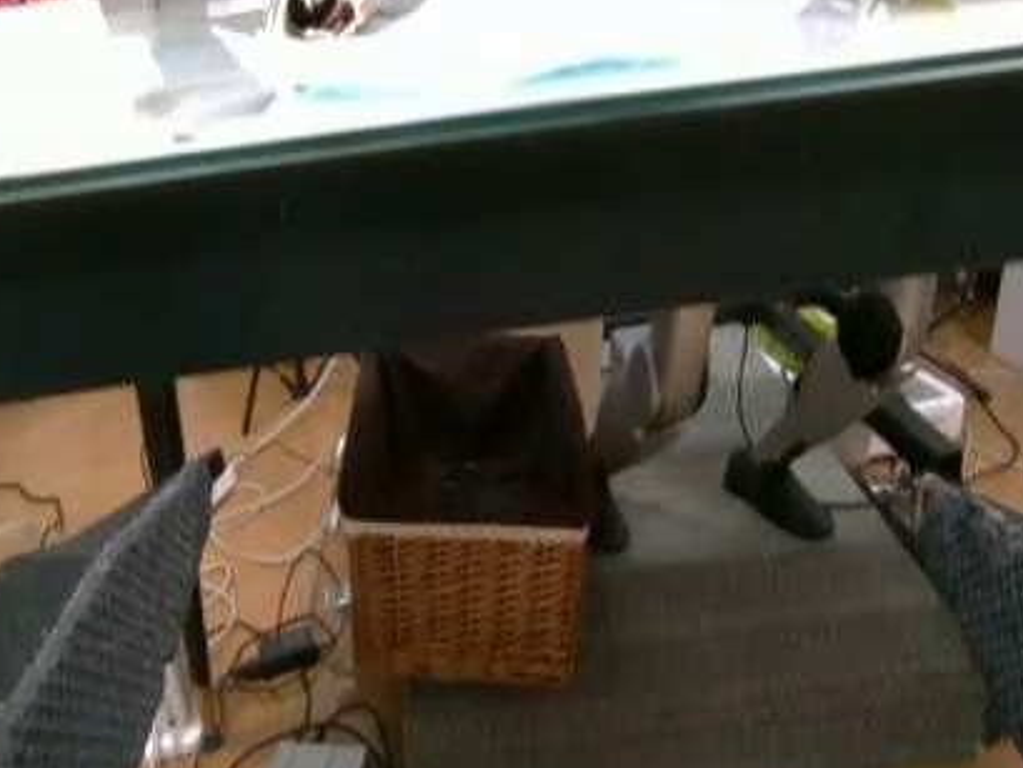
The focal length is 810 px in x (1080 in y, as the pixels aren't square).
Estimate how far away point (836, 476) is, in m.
1.415
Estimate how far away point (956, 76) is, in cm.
19.5
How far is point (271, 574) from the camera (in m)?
1.560
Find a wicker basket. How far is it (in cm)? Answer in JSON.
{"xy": [456, 599], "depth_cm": 104.6}
